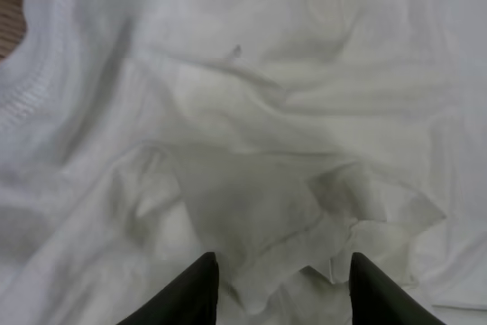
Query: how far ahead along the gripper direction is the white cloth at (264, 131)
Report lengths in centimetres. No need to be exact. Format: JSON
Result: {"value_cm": 7}
